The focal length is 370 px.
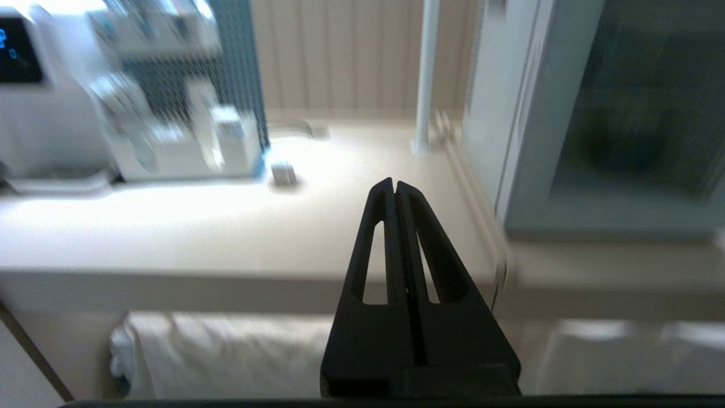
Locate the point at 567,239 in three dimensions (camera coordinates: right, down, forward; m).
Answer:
(0.346, 0.052, 0.618)

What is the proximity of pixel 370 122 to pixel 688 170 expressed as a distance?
74.7 cm

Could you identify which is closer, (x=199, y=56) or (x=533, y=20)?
(x=533, y=20)

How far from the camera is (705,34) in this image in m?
0.604

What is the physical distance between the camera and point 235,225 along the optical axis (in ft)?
2.159

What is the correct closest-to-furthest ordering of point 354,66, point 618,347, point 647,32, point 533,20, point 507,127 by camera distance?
point 533,20, point 507,127, point 647,32, point 618,347, point 354,66

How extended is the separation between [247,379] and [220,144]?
1.749 ft

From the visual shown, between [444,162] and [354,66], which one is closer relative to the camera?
[444,162]

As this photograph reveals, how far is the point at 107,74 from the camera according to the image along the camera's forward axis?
76.9 cm

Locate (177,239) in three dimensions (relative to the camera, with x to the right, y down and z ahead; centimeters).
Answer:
(-31.5, 5.2, 62.3)

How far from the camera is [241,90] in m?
0.837

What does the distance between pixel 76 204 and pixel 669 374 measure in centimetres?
128.2

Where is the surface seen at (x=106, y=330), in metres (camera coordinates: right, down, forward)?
(-0.600, 0.286, 0.853)

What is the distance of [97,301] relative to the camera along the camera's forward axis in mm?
593

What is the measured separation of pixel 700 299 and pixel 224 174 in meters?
0.862

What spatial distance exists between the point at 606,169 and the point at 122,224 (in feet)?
2.930

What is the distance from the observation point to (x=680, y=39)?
0.640 metres

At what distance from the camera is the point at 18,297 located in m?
0.597

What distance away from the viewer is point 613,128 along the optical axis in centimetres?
66.8

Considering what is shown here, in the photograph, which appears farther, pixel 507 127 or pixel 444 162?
pixel 444 162

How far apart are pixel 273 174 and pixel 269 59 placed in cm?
45.7

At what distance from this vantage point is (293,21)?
3.254 feet

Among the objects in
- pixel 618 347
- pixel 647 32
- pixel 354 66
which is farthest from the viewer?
pixel 354 66
